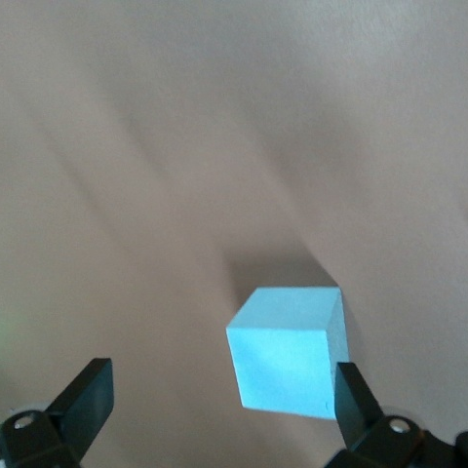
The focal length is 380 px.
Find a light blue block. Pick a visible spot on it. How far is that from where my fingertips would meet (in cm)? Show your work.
Where the fingertips would meet: pixel (225, 381), depth ≈ 16.4 cm
Light blue block: pixel (288, 341), depth ≈ 21.6 cm
Ahead = object depth - fingertip depth = 21.6 - 16.4 = 5.2 cm
Right of the fingertips ≈ 3.3 cm
Down from the fingertips ≈ -0.3 cm
Straight-line distance = √(ahead² + right² + down²) = √(5.2² + 3.3² + (-0.3)²) = 6.2 cm
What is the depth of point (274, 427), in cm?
31.6
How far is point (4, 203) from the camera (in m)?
0.350
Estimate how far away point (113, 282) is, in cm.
33.0
